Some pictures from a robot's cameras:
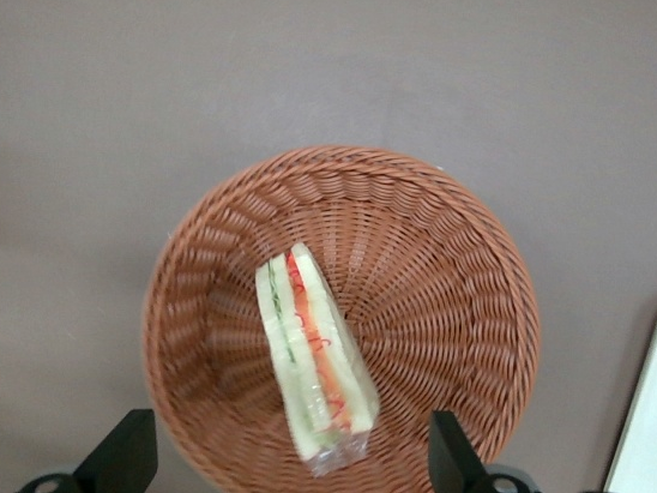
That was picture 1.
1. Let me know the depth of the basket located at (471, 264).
355mm.
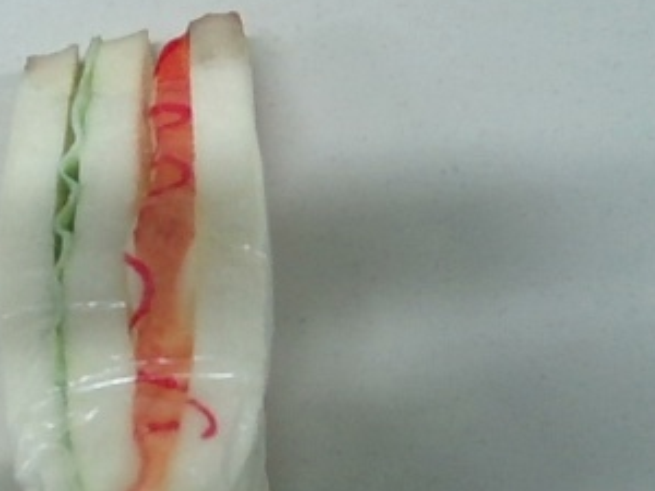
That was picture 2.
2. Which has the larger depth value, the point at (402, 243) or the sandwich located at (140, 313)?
The point at (402, 243).
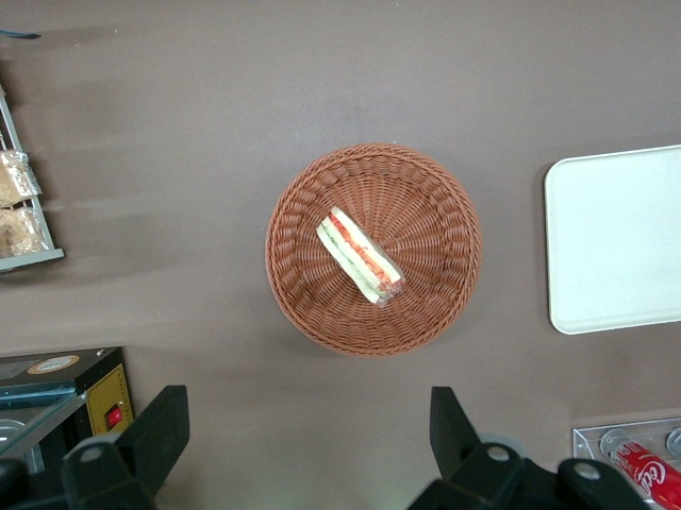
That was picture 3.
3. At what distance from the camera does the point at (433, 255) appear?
600mm.
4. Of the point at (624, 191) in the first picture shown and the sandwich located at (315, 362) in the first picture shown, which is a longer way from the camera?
The point at (624, 191) in the first picture shown.
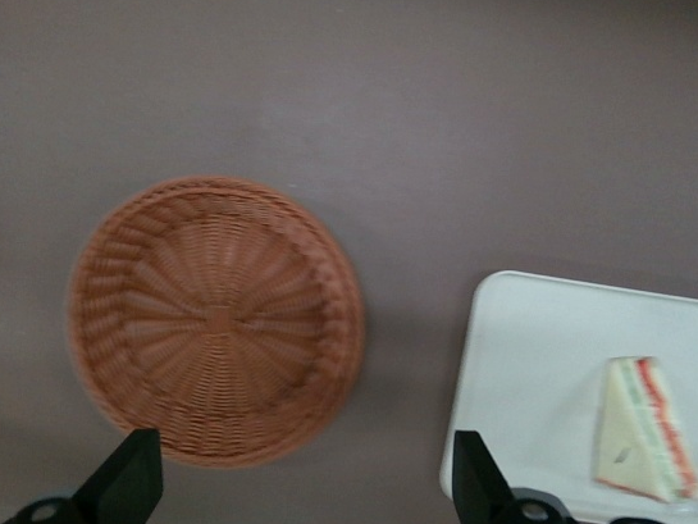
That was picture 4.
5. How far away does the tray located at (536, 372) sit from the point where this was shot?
533mm.
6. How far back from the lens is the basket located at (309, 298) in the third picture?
601mm.
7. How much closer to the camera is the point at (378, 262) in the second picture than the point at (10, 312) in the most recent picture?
330mm.
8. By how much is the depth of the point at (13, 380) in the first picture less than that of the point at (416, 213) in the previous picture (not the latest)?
191mm.
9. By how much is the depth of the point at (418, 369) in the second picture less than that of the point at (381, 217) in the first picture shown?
153mm.
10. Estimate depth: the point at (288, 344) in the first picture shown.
304mm.
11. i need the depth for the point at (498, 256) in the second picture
215mm.
